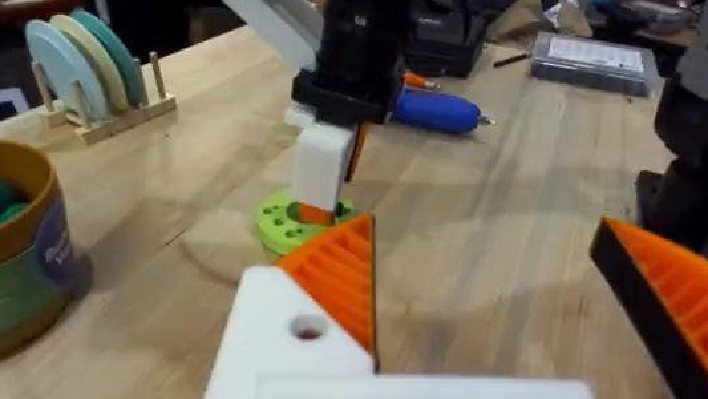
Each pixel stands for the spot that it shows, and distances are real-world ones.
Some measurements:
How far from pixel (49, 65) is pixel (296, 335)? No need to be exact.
21 in
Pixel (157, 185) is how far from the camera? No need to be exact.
19 in
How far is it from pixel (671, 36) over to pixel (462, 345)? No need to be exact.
60 in
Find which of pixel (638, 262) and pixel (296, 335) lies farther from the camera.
pixel (638, 262)
